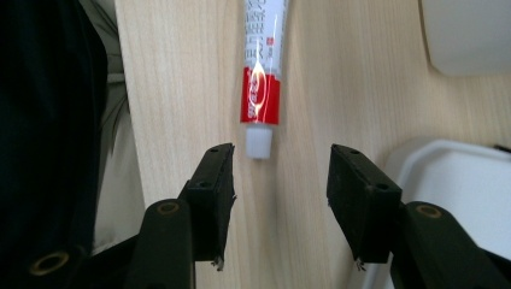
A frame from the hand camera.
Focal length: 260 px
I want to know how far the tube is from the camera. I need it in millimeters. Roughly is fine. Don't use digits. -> One hundred thirty-five millimetres
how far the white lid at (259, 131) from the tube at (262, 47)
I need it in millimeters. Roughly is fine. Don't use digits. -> Forty-three millimetres
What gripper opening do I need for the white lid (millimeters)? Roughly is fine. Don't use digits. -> Thirteen millimetres
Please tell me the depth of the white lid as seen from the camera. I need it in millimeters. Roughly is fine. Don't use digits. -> One hundred thirty-six millimetres
